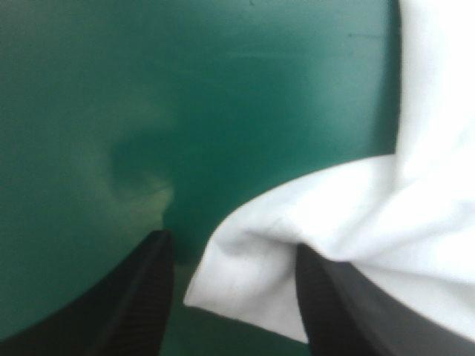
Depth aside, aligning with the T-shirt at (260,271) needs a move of 0.7 centimetres right and 0.7 centimetres down.
